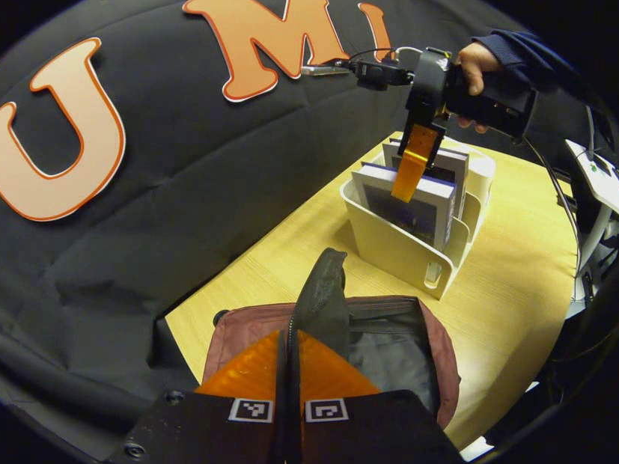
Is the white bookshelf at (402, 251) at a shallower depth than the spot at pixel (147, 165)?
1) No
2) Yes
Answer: 1
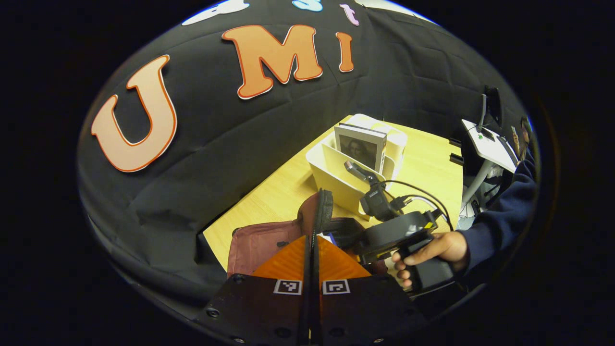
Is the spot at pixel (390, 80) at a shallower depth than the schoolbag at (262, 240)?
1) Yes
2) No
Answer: 2
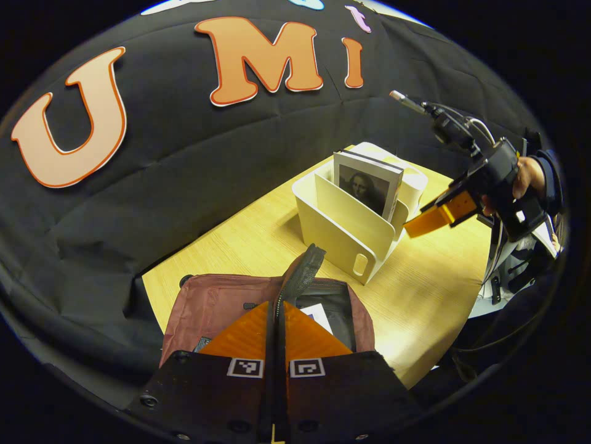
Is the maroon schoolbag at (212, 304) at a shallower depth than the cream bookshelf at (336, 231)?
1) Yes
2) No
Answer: 1
